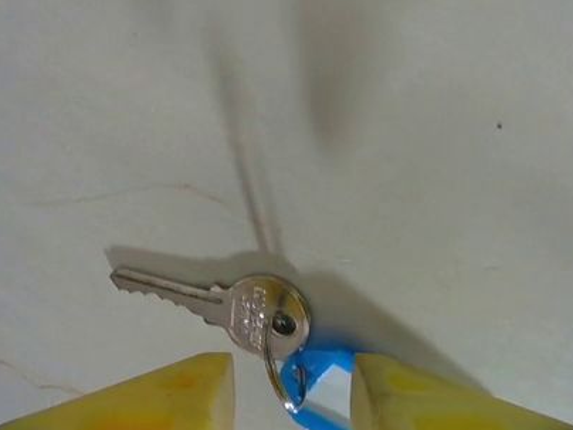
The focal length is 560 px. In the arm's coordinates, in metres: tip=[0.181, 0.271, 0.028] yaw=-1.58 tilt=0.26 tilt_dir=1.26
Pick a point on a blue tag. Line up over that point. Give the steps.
Blue tag: at (318, 361)
Spot straight below the gripper: (310, 330)
Offset right in the picture ≈ 0.001 m
Offset up in the picture ≈ -0.008 m
Picture right, in the arm's axes = (cos(yaw), sin(yaw)) = (cos(-1.58), sin(-1.58)) = (-0.009, -1.000)
Picture up, in the arm's axes = (-sin(yaw), cos(yaw)) = (1.000, -0.009)
Move = offset right · picture right + offset up · picture up = 0.001 · (-0.009, -1.000) + (-0.008) · (1.000, -0.009) = (-0.008, -0.001) m
Target = tip + move = (0.181, 0.271) + (-0.008, -0.001) = (0.173, 0.270) m
Distance to move = √((-0.008)² + (-0.001)²) = 0.008 m
Lined up before the move (within 0.02 m)? 0.008 < 0.02, so yes
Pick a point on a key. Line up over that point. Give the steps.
Key: at (241, 308)
Spot straight below the gripper: (310, 330)
Offset right in the picture ≈ -0.014 m
Offset up in the picture ≈ 0.002 m
Picture right, in the arm's axes = (cos(yaw), sin(yaw)) = (cos(-1.58), sin(-1.58)) = (-0.009, -1.000)
Picture up, in the arm's axes = (-sin(yaw), cos(yaw)) = (1.000, -0.009)
Move = offset right · picture right + offset up · picture up = -0.014 · (-0.009, -1.000) + 0.002 · (1.000, -0.009) = (0.002, 0.014) m
Target = tip + move = (0.181, 0.271) + (0.002, 0.014) = (0.183, 0.285) m
Distance to move = √(0.002² + 0.014²) = 0.014 m
Lined up before the move (within 0.02 m)? 0.014 < 0.02, so yes
